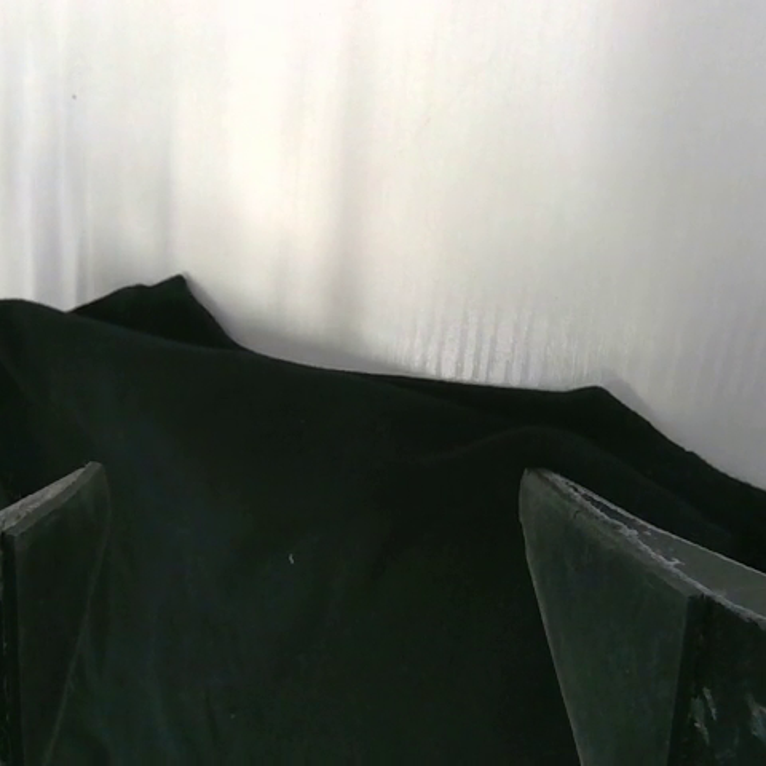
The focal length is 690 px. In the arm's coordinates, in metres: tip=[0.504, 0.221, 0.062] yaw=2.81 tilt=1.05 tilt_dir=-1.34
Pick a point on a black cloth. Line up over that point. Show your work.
Black cloth: pixel (315, 634)
Spot straight below the gripper: (394, 468)
Error right in the picture ≈ -0.025 m
Error up in the picture ≈ -0.049 m
Picture right, in the arm's axes = (cos(yaw), sin(yaw)) = (cos(2.81), sin(2.81)) = (-0.946, 0.326)
Picture up, in the arm's axes = (-sin(yaw), cos(yaw)) = (-0.326, -0.946)
Move = error right × picture right + error up × picture up = -0.025 × (-0.946, 0.326) + (-0.049) × (-0.326, -0.946) = (0.040, 0.038) m
New position = tip + move = (0.504, 0.221) + (0.040, 0.038) = (0.544, 0.259) m
Distance to move = √(0.040² + 0.038²) = 0.055 m
Lined up before moving (within 0.02 m)? 0.055 ≥ 0.02, so no
